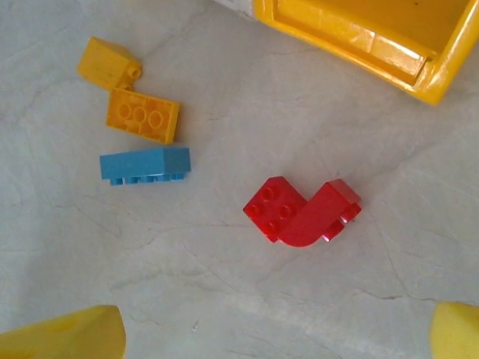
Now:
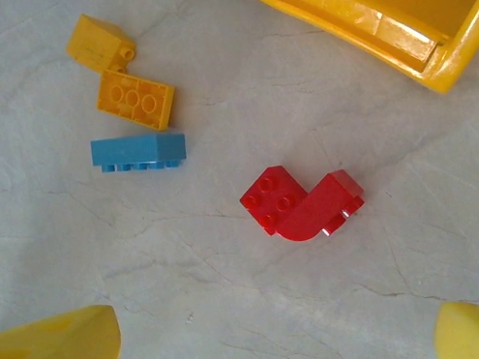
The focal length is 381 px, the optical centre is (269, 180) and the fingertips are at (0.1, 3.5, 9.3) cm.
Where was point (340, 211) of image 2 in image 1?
[339, 218]
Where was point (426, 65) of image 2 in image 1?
[417, 79]
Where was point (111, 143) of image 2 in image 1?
[119, 157]
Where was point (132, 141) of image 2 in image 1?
[139, 155]
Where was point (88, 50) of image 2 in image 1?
[97, 70]
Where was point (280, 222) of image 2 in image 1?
[281, 229]
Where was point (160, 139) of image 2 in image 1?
[166, 153]
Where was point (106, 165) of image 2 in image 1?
[115, 179]
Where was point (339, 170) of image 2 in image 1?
[336, 179]
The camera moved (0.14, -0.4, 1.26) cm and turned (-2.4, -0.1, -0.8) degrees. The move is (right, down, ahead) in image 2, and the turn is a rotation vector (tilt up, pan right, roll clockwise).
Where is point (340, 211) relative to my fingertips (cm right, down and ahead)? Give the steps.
In image 1: (339, 218)
Lens distortion: small
Corrected for the turn = (339, 218) rotated by (2.4, 0.1, 0.8) degrees = (339, 203)
Shift in y = 203 - 211 = -8 px, too small to triangulate
Depth ≈ 21.0 cm
Right of the camera = (x - centre x) * depth / focal length = (340 - 269) * 21.0 / 381 = 3.9 cm
Down from the camera = (y - centre y) * depth / focal length = (211 - 180) * 21.0 / 381 = 1.7 cm
Offset = (right, down, depth) - fingertips = (3.9, 1.7, 21.0) - (0.1, 3.5, 9.3) = (3.8, -1.8, 11.7) cm
Between the fingers? no
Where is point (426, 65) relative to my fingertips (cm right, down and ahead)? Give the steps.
In image 1: (417, 79)
Lens distortion: small
Corrected for the turn = (417, 79) rotated by (2.4, 0.1, 0.8) degrees = (421, 64)
Shift in x = 421 - 426 = -5 px, too small to triangulate
Depth ≈ 17.6 cm
Right of the camera = (x - centre x) * depth / focal length = (426 - 269) * 17.6 / 381 = 7.3 cm
Down from the camera = (y - centre y) * depth / focal length = (65 - 180) * 17.6 / 381 = -5.3 cm
Offset = (right, down, depth) - fingertips = (7.3, -5.3, 17.6) - (0.1, 3.5, 9.3) = (7.2, -8.8, 8.3) cm
Between the fingers? no
